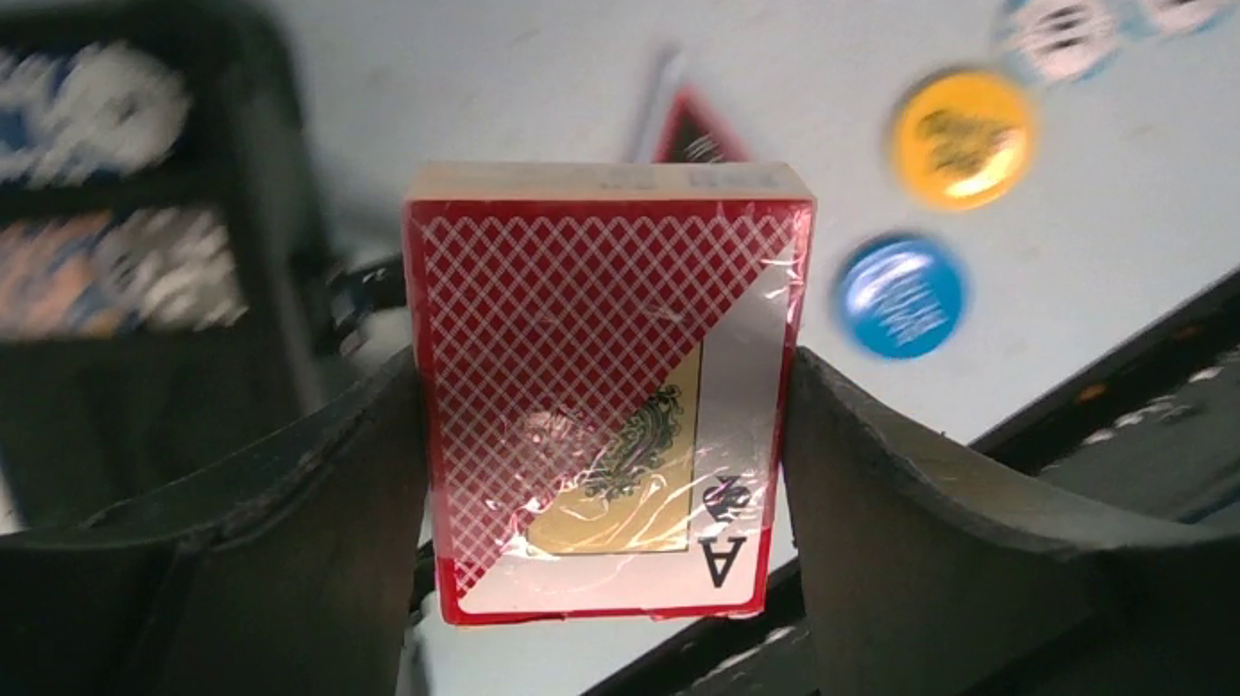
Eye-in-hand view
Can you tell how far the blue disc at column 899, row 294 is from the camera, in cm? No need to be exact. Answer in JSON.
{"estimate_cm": 30}

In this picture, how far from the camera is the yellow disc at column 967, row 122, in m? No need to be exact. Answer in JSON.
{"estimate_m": 0.28}

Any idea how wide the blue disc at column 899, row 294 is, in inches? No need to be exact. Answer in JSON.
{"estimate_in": 2}

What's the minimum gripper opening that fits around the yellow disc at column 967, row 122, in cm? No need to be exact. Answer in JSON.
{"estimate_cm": 5}

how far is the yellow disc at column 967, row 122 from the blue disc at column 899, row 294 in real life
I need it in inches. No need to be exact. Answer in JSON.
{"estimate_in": 3}

